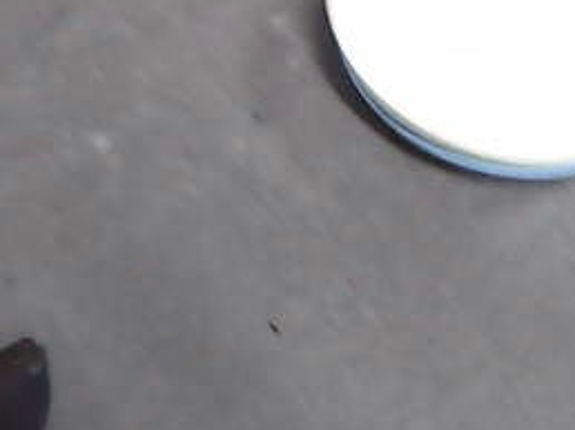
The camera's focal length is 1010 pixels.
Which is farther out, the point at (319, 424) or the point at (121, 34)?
The point at (121, 34).

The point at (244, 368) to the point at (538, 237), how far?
Around 16.3 cm.

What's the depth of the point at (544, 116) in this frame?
Around 53.8 cm.

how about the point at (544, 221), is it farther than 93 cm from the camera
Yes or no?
No.

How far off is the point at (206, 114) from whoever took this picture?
Around 54.9 cm.

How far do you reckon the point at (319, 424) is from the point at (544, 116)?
Around 20.5 cm.

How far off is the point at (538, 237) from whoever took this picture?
Around 51.5 cm.

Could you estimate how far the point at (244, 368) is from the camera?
Around 47.8 cm.

